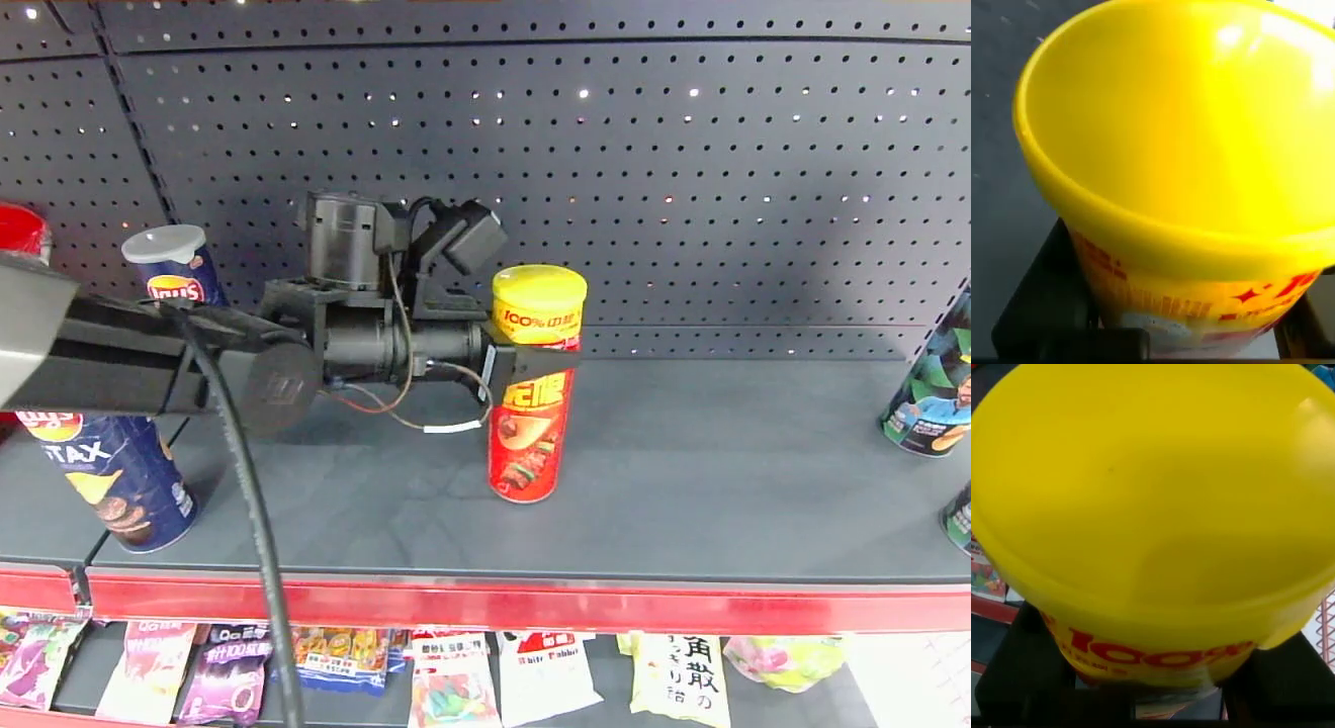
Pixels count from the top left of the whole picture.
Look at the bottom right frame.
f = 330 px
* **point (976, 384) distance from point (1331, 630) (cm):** 56
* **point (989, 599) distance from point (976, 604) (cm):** 4
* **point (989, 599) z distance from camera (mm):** 638
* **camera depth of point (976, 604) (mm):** 647
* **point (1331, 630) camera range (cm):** 50
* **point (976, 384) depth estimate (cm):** 34
